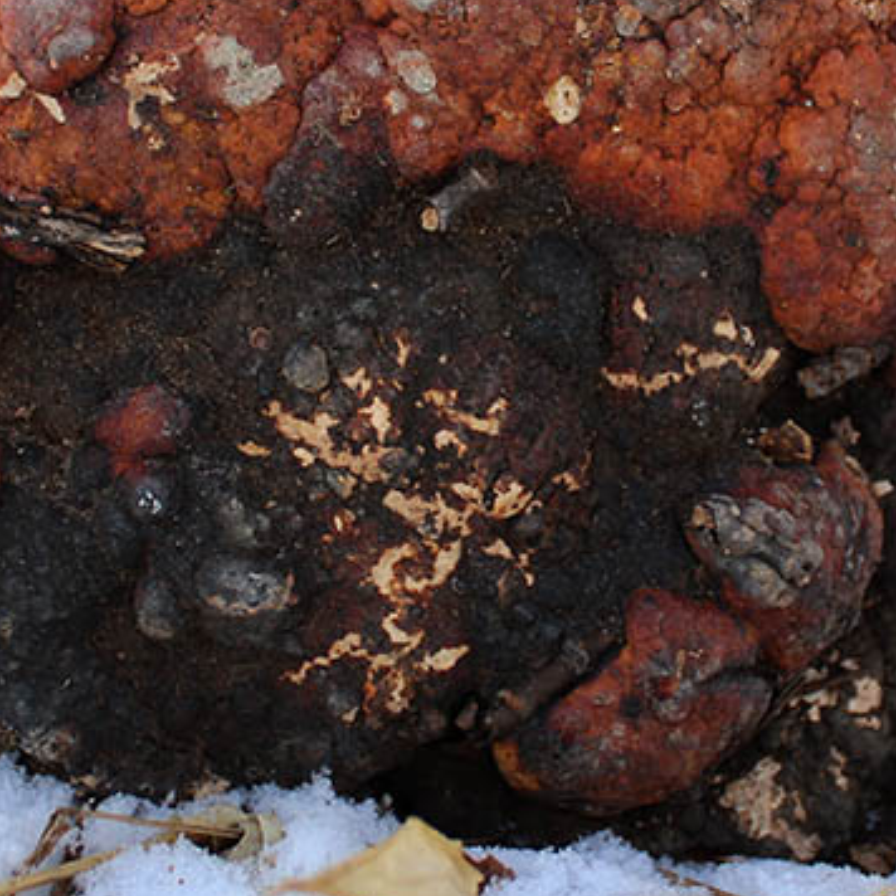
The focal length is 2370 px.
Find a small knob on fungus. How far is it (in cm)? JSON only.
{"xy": [643, 713], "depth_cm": 28.4}
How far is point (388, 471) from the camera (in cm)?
28.3
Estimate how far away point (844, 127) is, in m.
0.280
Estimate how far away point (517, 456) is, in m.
0.285
